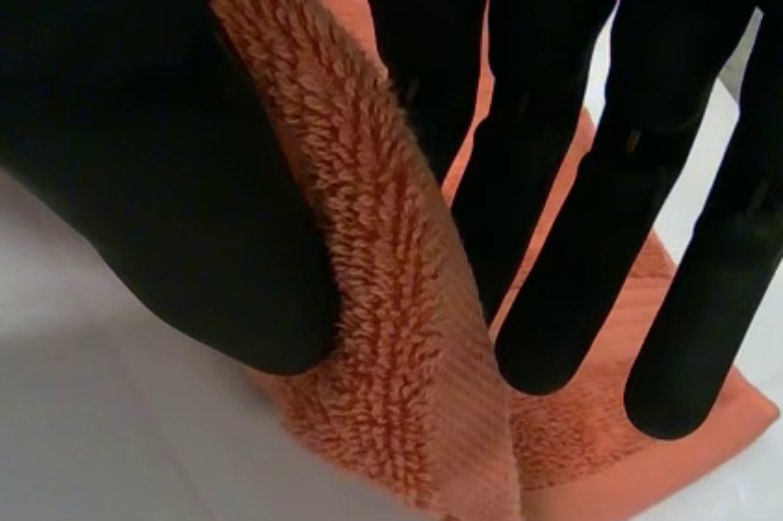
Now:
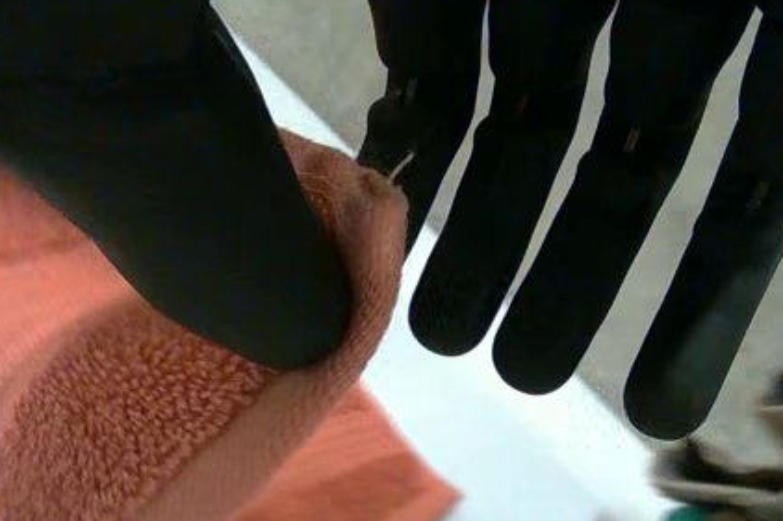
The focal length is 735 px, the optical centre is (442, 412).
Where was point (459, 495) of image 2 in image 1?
[773, 411]
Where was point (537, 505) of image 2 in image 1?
out of view
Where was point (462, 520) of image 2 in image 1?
[773, 440]
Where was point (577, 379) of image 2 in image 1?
out of view
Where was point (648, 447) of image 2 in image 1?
out of view
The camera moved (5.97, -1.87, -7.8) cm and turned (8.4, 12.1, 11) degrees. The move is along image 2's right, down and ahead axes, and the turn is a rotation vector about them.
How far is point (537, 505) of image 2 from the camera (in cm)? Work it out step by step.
Match in image 1: out of view, so can't triangulate
Depth ≈ 44.0 cm
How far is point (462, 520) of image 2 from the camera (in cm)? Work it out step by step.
Match in image 1: (773, 440)
Lens distortion: small
With the camera's turn undone = (773, 440) rotated by (-8.4, -12.1, -11) degrees = (612, 497)
Shift in x = 612 − 462 = 150 px
Pixels from centre = 612 − 442 = 170 px
Depth = (focal length × move right − pixels from centre × move ahead) / shift = (735 × 5.97 − 170 × (-7.8)) / 150 = (4387.95 − (-1326)) / 150 = 5713.95 / 150 = 38.1 cm
